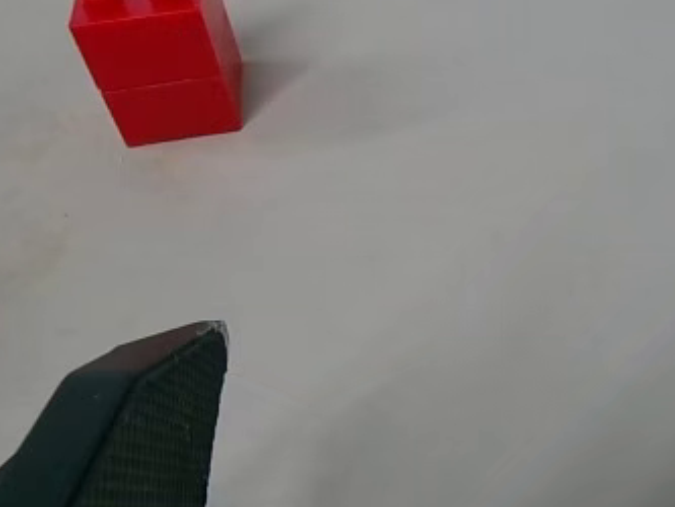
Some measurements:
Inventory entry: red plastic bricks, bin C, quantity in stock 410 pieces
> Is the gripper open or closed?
Can't tell; only one finger is visible
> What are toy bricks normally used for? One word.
Building
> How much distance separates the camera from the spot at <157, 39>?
I'd estimate 185 mm.
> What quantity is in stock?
410 pieces
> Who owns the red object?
The photo can't show that
